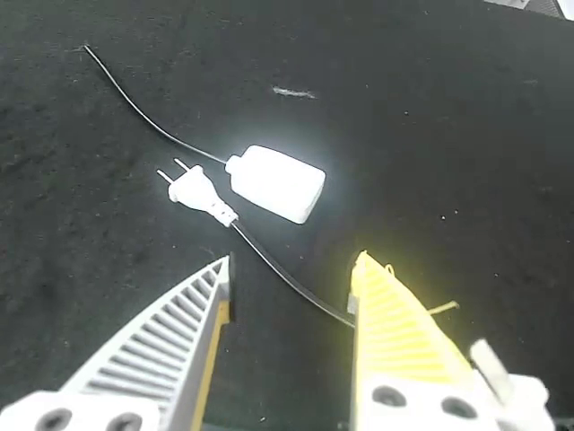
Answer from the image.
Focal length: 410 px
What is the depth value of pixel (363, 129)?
28.7 cm
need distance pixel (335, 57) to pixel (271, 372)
24.5 cm
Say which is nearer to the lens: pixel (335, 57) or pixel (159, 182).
pixel (159, 182)
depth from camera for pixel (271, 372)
19.2 cm
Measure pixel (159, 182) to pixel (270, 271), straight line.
8.5 cm
